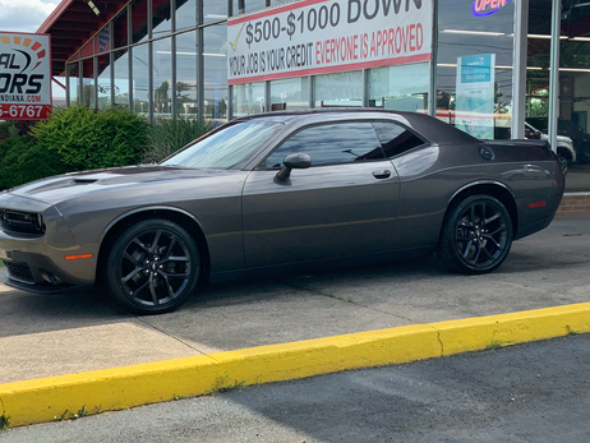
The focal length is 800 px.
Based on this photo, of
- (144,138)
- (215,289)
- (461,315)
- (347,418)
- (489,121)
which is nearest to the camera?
(347,418)

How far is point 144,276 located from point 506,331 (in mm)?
2500

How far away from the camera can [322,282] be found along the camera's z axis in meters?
6.87

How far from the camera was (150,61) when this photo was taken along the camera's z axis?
21689 mm

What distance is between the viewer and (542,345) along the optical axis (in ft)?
17.2

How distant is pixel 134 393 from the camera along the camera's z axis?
4.19 meters

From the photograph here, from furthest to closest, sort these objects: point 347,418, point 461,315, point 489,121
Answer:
1. point 489,121
2. point 461,315
3. point 347,418

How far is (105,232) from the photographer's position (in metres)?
5.43

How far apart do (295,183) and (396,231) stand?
102 cm

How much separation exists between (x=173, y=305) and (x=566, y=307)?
2795mm

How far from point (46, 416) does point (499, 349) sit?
2.83 m

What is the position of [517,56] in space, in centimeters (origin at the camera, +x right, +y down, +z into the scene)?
(299, -221, 1066)

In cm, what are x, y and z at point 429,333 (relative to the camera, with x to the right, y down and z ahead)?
(84, 70, 498)

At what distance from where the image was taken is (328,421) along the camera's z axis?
12.8ft

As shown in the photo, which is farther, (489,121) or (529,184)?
(489,121)

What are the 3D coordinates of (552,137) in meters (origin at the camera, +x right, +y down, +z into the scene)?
(3.60, -1.18, 11.12)

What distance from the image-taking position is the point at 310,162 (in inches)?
238

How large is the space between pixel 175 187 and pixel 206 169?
574 millimetres

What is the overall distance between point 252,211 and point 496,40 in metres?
6.43

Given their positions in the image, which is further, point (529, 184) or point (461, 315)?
point (529, 184)

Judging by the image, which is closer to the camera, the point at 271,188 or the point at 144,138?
the point at 271,188

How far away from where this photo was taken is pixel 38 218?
18.1ft

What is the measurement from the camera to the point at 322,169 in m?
6.34
